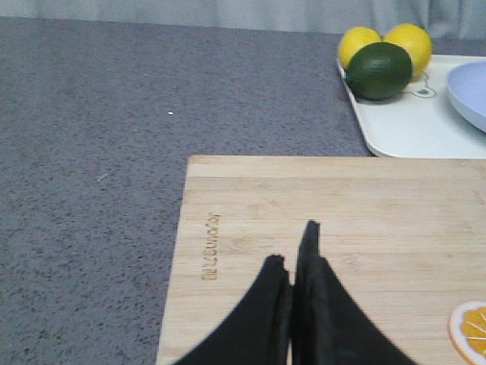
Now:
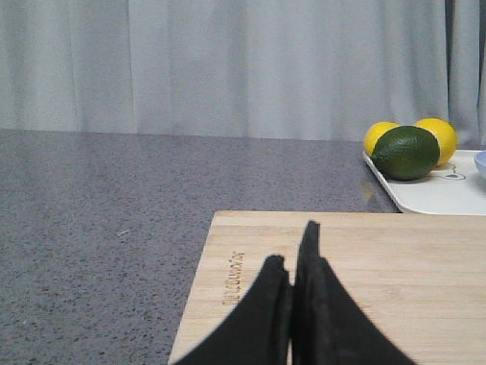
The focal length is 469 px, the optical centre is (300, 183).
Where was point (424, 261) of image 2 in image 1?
[382, 222]
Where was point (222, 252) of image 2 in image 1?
[199, 213]
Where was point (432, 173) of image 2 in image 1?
[404, 88]
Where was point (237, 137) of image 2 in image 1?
[207, 28]
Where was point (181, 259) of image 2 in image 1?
[161, 212]
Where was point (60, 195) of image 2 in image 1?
[31, 121]
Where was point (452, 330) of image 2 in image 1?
[396, 305]
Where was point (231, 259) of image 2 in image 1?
[208, 223]
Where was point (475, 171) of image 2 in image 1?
[447, 85]
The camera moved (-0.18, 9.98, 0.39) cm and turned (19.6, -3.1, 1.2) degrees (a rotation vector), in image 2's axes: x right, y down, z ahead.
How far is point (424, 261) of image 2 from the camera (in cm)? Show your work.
In image 1: (382, 222)
Lens distortion: small
Without the rotation = (382, 222) rotated by (-19.6, 3.1, -1.2) degrees = (420, 395)
Disparity in y = 395 − 261 = 134 px
Pixels from centre = 395 − 183 = 212 px
Depth = (focal length × move down − pixels from centre × move ahead) ÷ disparity = (469 × 9.98 − 212 × 0.39) ÷ 134 = (4680.62 − 82.68) ÷ 134 = 4597.94 ÷ 134 = 34.3 cm
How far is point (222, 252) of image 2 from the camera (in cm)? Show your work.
In image 1: (199, 213)
Lens distortion: small
Without the rotation = (199, 213) rotated by (-19.6, 3.1, -1.2) degrees = (220, 385)
Disparity in y = 385 − 252 = 133 px
Pixels from centre = 385 − 183 = 202 px
Depth = (focal length × move down − pixels from centre × move ahead) ÷ disparity = (469 × 9.98 − 202 × 0.39) ÷ 133 = (4680.62 − 78.78) ÷ 133 = 4601.84 ÷ 133 = 34.6 cm
